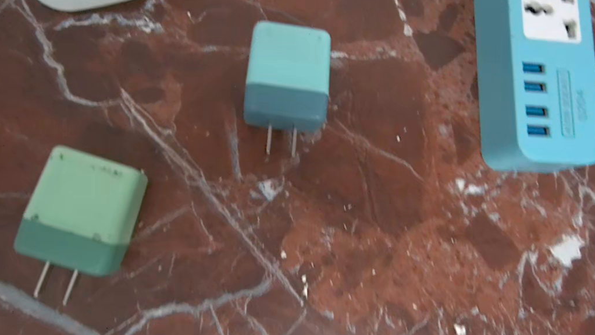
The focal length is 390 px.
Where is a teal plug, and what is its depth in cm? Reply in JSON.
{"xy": [290, 52], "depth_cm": 19.5}
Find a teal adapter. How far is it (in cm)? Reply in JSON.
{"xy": [534, 34], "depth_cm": 20.8}
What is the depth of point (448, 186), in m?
0.222
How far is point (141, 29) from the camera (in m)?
0.215
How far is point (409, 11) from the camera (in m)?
0.236
